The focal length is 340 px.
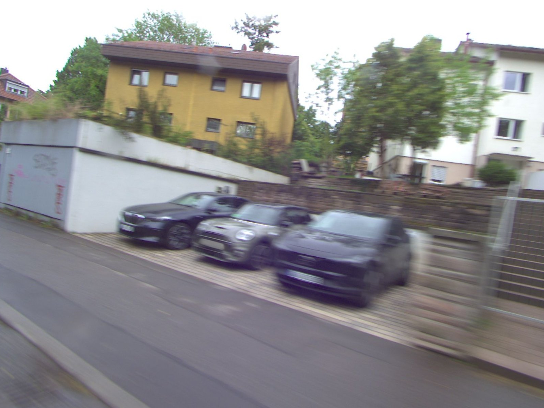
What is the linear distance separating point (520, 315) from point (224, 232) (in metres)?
5.35

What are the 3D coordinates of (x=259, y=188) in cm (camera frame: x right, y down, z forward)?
(-47, -56, 1327)

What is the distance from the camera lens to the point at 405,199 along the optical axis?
1002cm

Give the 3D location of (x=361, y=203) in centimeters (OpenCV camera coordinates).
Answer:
(288, -2, 1078)

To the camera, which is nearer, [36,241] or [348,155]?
[36,241]

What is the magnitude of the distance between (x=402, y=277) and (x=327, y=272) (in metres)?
2.78

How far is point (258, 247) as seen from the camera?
7179 millimetres

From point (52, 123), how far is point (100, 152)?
7.14 ft

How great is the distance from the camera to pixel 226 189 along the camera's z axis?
13414 millimetres

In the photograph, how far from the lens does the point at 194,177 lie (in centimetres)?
1211

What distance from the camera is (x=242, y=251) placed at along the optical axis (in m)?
6.91

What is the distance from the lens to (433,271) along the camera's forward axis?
387cm

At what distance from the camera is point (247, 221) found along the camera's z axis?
7813 mm

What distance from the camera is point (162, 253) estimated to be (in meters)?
7.92

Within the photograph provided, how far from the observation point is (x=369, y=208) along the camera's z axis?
1062cm

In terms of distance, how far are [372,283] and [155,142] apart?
328 inches

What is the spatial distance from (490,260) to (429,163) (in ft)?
61.4

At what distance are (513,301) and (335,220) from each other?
145 inches

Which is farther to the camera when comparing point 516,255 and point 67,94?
point 67,94

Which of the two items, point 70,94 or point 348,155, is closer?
point 70,94

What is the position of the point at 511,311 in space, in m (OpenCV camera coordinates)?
(4.02, 1.74, 5.53)

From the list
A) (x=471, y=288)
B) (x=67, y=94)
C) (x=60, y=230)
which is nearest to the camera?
(x=471, y=288)

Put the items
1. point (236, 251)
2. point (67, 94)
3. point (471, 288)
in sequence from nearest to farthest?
1. point (471, 288)
2. point (236, 251)
3. point (67, 94)
